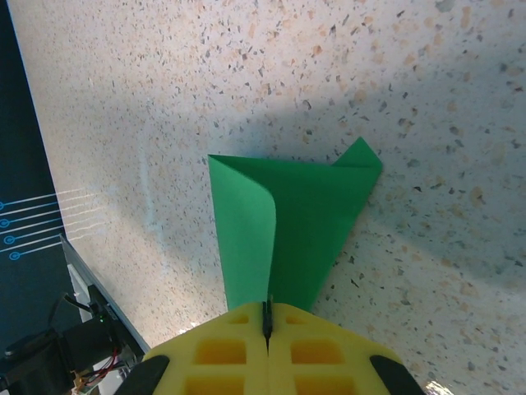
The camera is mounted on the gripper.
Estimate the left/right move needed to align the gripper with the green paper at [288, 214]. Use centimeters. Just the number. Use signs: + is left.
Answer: -0.7
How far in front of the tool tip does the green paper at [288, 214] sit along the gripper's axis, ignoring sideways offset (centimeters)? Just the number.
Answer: 3.3
